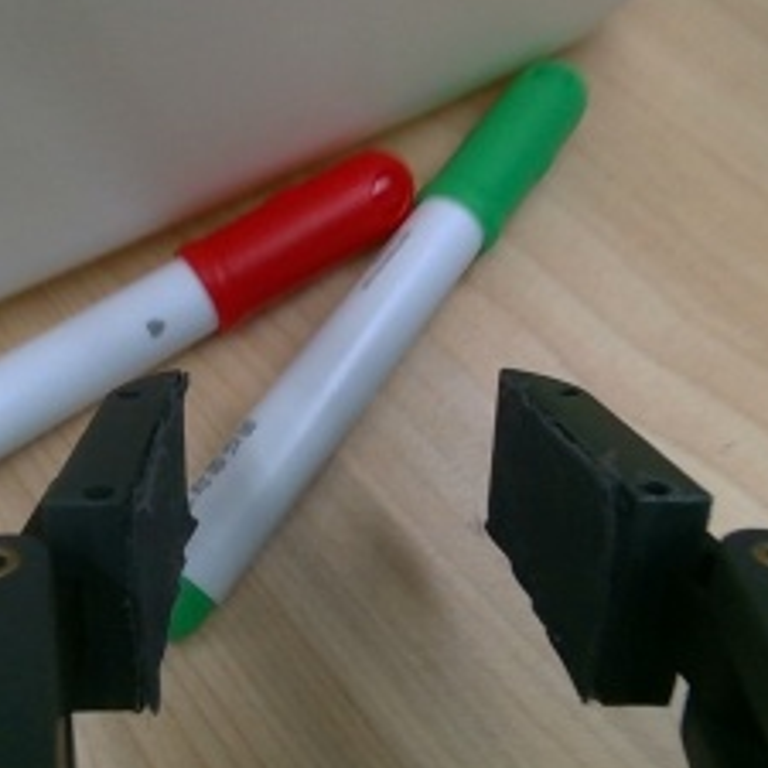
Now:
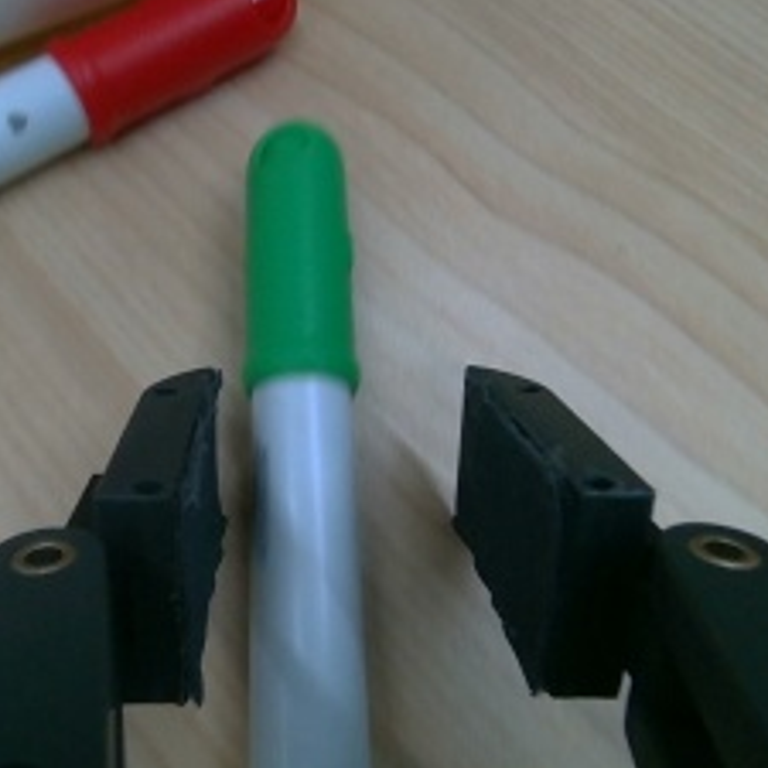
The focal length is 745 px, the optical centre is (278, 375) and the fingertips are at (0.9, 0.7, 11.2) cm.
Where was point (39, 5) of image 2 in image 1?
[181, 203]
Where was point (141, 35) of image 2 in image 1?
[269, 236]
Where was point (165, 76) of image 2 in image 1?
[290, 272]
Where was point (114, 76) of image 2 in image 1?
[242, 275]
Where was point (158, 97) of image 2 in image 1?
[281, 288]
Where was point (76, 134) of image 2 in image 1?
[206, 328]
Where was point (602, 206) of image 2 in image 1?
[710, 397]
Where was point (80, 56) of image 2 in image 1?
[211, 259]
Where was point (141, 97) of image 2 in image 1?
[265, 290]
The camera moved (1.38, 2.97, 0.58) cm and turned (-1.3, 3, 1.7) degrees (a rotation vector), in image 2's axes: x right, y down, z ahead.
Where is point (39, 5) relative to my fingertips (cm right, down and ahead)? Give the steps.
Same point in image 1: (181, 203)
Lens distortion: small
Without the rotation = (181, 203) rotated by (1.3, -3, -1.7) degrees = (135, 187)
Parallax in y = 187 − 5 = 182 px
Pixels from centre = 187 − 375 = -188 px
Depth = (focal length × move down − pixels from centre × move ahead) ÷ parallax = (745 × 2.97 − (-188) × 0.58) ÷ 182 = (2212.65 − (-109.04)) ÷ 182 = 2321.69 ÷ 182 = 12.8 cm
Right of the camera = (x − centre x) × depth ÷ focal length = (39 − 278) × 12.8 ÷ 745 = -4.1 cm
Down from the camera = (y − centre y) × depth ÷ focal length = (5 − 375) × 12.8 ÷ 745 = -6.4 cm
Offset = (right, down, depth) − fingertips = (-4.1, -6.4, 12.8) − (0.9, 0.7, 11.2) = (-5.0, -7.1, 1.6) cm
Between the fingers? no
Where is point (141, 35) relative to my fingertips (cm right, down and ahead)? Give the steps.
Same point in image 1: (269, 236)
Lens distortion: small
Without the rotation = (269, 236) rotated by (1.3, -3, -1.7) degrees = (225, 219)
Parallax in y = 219 − 35 = 184 px
Pixels from centre = 219 − 375 = -156 px
Depth = (focal length × move down − pixels from centre × move ahead) ÷ parallax = (745 × 2.97 − (-156) × 0.58) ÷ 184 = (2212.65 − (-90.48)) ÷ 184 = 2303.13 ÷ 184 = 12.5 cm
Right of the camera = (x − centre x) × depth ÷ focal length = (141 − 278) × 12.5 ÷ 745 = -2.3 cm
Down from the camera = (y − centre y) × depth ÷ focal length = (35 − 375) × 12.5 ÷ 745 = -5.7 cm
Offset = (right, down, depth) − fingertips = (-2.3, -5.7, 12.5) − (0.9, 0.7, 11.2) = (-3.2, -6.4, 1.3) cm
Between the fingers? no
